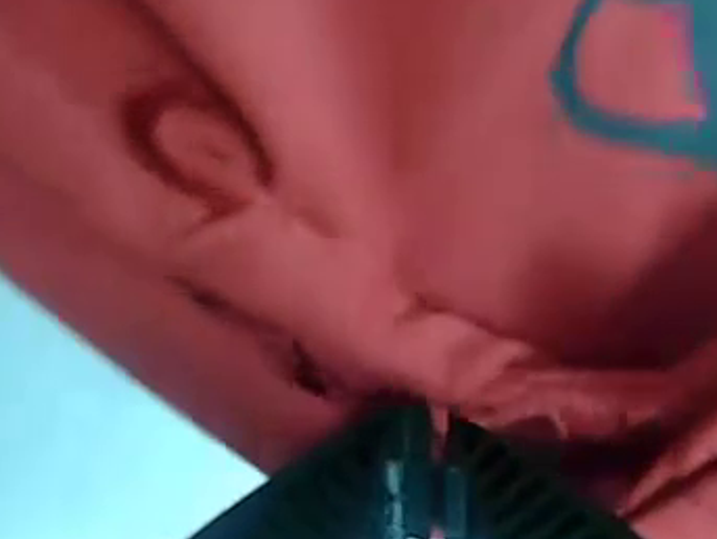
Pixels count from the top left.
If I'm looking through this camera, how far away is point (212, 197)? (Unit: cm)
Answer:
12.5
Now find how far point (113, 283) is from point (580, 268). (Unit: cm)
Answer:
6.2
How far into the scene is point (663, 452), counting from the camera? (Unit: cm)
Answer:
12.6
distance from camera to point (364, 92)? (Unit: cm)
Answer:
12.2
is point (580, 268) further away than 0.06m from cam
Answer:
Yes
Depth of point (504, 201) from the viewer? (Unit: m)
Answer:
0.126
